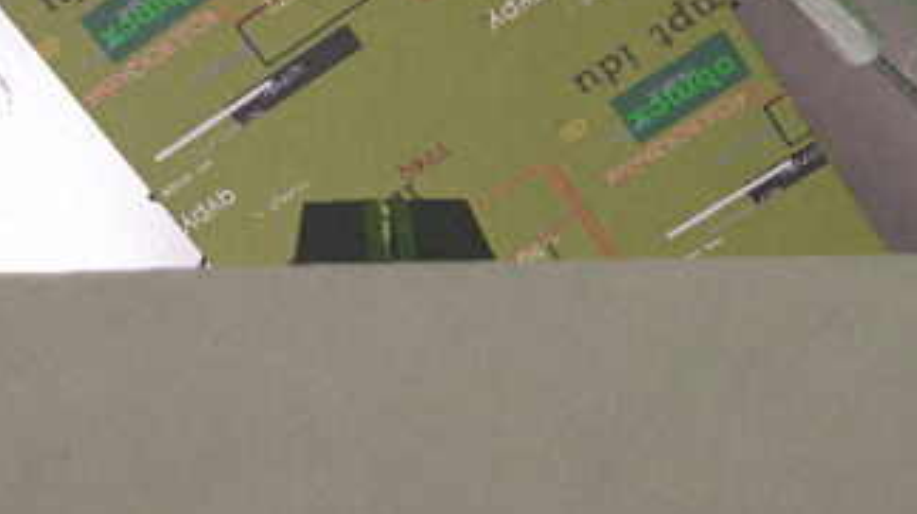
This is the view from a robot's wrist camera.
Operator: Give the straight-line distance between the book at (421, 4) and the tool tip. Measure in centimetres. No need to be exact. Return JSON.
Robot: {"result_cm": 28}
